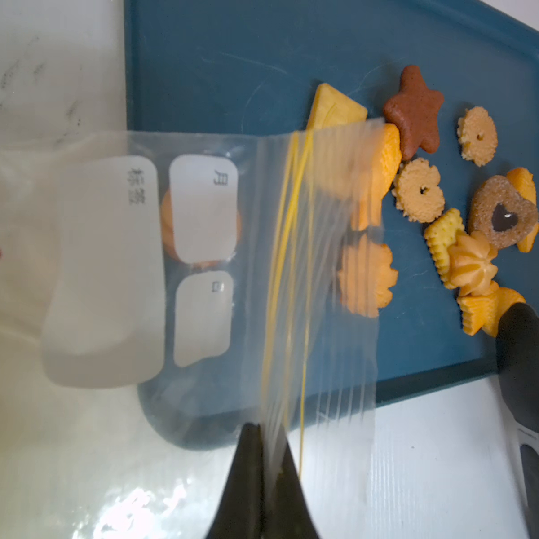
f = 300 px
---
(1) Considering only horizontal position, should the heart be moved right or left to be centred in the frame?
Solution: Left.
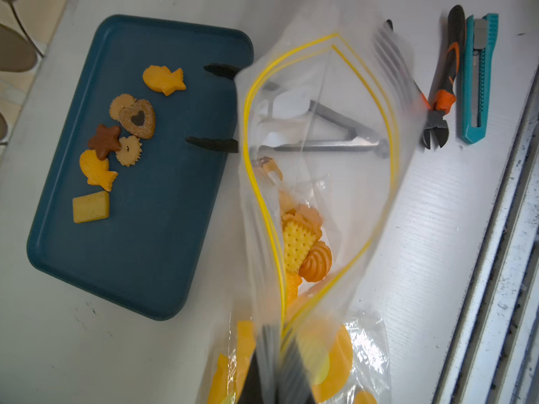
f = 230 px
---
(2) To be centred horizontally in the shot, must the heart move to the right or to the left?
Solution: Right.
